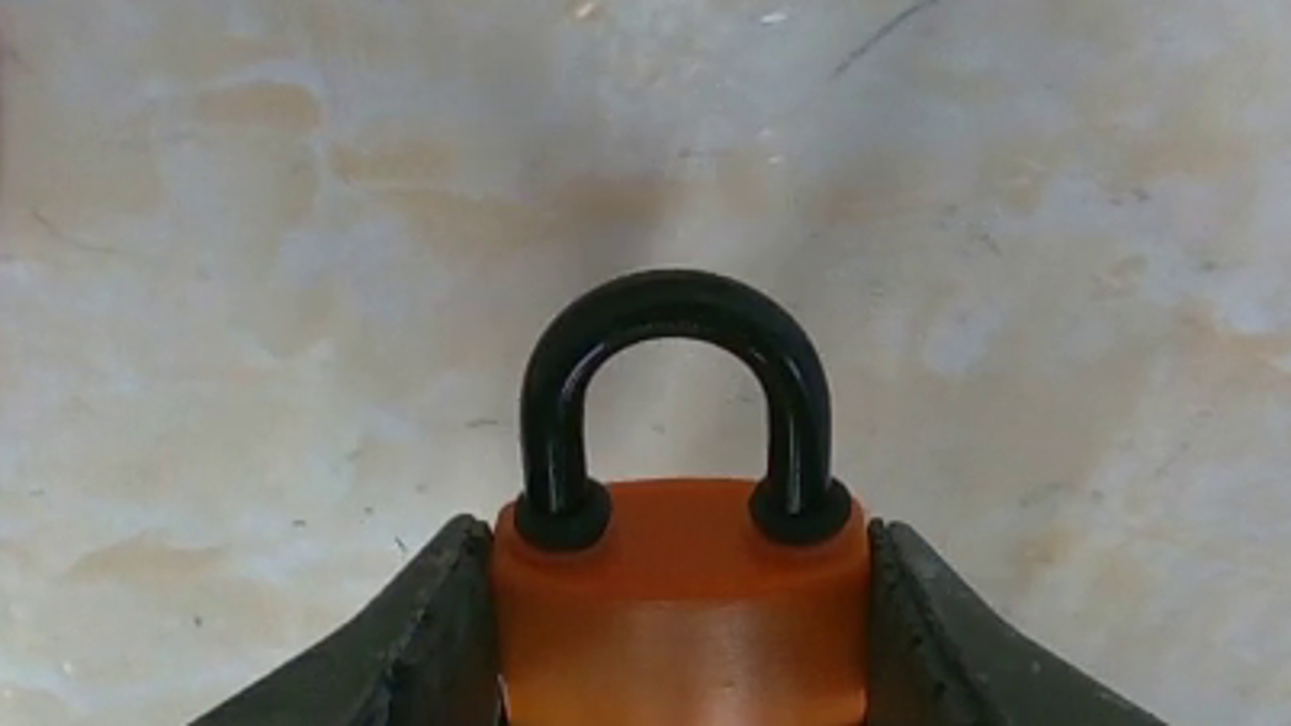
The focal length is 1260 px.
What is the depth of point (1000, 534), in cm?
23.0
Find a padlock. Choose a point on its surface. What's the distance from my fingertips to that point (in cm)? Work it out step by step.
Where the fingertips would meet: pixel (689, 556), depth ≈ 14.9 cm
Padlock: pixel (682, 618), depth ≈ 12.8 cm
Ahead = object depth - fingertip depth = 12.8 - 14.9 = -2.1 cm
Right of the fingertips ≈ -0.1 cm
Down from the fingertips ≈ 0.4 cm
Distance = √(ahead² + right² + down²) = √((-2.1)² + (-0.1)² + 0.4²) = 2.1 cm
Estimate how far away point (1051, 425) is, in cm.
22.0
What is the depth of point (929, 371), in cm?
20.6
